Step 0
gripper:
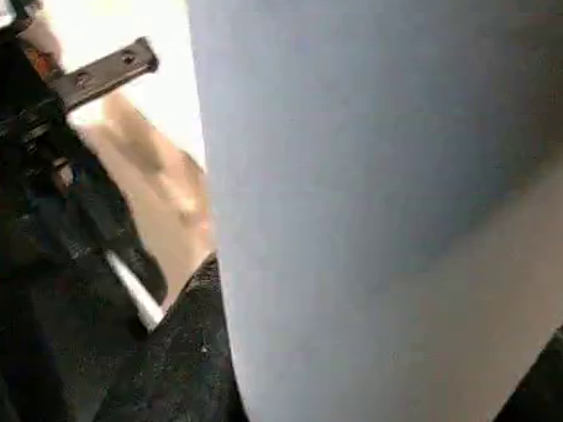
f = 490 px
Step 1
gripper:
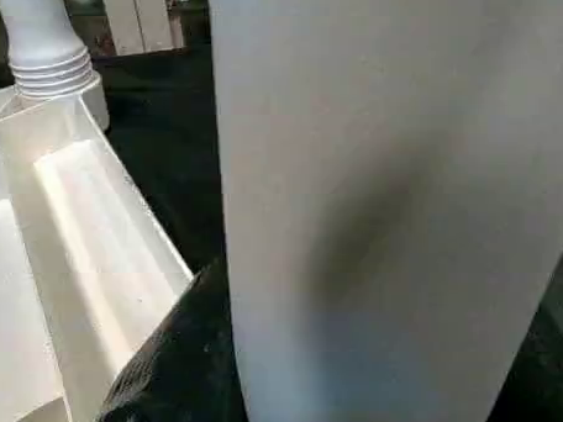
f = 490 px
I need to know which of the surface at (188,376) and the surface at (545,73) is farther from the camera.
The surface at (188,376)
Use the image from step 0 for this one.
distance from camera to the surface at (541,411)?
64 millimetres
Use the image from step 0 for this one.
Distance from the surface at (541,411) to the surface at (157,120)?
245 millimetres
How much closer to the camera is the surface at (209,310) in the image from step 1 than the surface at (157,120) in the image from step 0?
198 millimetres
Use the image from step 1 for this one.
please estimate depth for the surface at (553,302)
215 millimetres
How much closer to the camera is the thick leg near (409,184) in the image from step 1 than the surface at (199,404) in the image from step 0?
20 millimetres
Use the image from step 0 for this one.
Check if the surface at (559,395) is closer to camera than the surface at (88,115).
Yes
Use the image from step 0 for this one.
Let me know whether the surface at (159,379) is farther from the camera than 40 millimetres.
Yes
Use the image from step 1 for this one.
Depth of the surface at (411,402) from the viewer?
60 millimetres
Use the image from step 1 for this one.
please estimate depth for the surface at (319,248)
51 millimetres
